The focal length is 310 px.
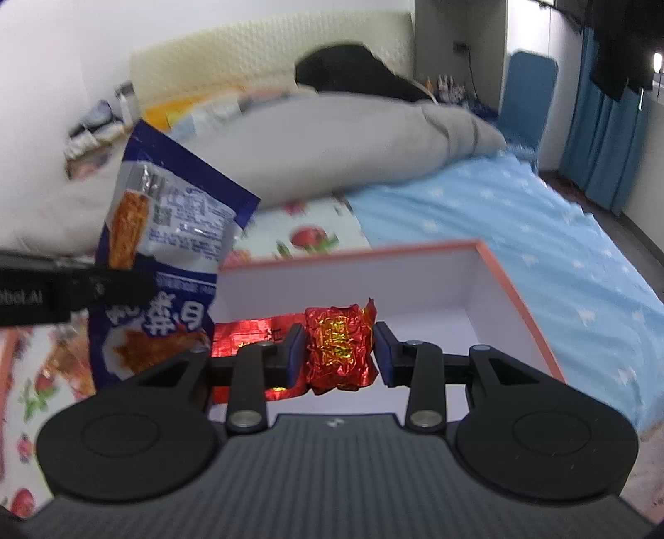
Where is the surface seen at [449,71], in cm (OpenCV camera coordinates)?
(75.8, -123.6, 171.0)

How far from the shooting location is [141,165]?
137 millimetres

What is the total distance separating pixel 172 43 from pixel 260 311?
6.211 feet

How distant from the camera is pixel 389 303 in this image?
0.398 m

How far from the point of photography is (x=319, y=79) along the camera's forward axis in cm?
104.9

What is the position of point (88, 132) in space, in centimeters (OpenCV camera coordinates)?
(-152.9, -76.0, 131.9)

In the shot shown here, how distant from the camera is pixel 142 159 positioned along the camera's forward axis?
13.7 centimetres

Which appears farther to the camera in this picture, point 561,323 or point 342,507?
point 561,323

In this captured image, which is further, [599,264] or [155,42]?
[155,42]

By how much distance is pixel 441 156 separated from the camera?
728mm

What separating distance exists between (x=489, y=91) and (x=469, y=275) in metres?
1.720

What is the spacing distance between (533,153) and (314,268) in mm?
1486

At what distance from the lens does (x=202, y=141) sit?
31.85 inches

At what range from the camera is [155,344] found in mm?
143

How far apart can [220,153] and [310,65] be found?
63.8 cm

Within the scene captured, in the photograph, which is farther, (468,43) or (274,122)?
(468,43)

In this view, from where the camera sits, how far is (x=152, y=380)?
0.221 feet

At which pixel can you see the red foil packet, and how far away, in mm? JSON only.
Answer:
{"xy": [338, 349], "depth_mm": 136}
